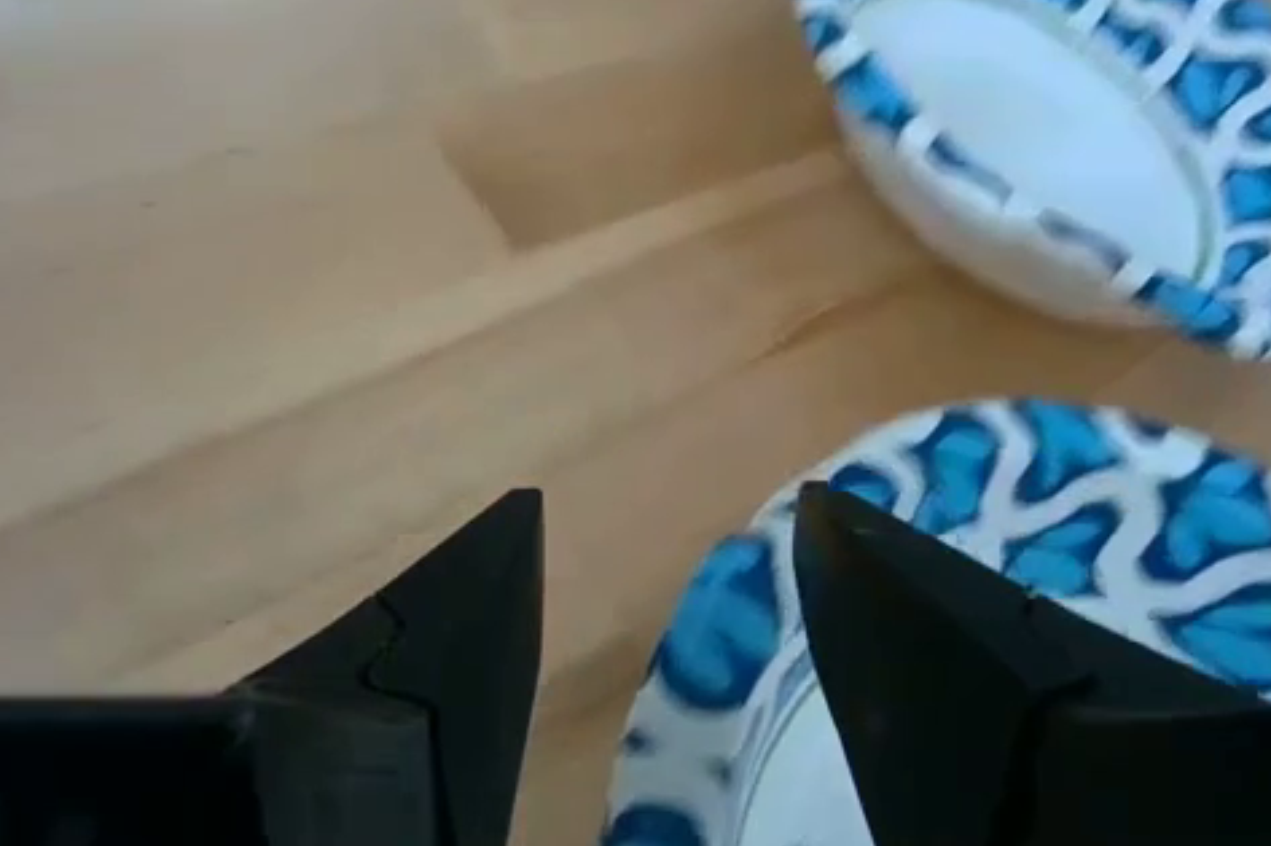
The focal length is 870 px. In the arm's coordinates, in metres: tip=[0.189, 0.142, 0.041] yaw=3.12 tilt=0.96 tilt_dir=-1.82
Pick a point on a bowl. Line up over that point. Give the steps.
Bowl: at (1121, 146)
Where the gripper would land: (549, 639)
Offset right in the picture ≈ 0.176 m
Offset up in the picture ≈ 0.163 m
Picture right, in the arm's axes = (cos(yaw), sin(yaw)) = (cos(3.12), sin(3.12)) = (-1.000, 0.022)
Picture up, in the arm's axes = (-sin(yaw), cos(yaw)) = (-0.022, -1.000)
Move = offset right · picture right + offset up · picture up = 0.176 · (-1.000, 0.022) + 0.163 · (-0.022, -1.000) = (-0.180, -0.159) m
Target = tip + move = (0.189, 0.142) + (-0.180, -0.159) = (0.009, -0.017) m
Length of the move = √((-0.180)² + (-0.159)²) = 0.240 m
Already lined up (within 0.02 m)? 0.240 ≥ 0.02, so no
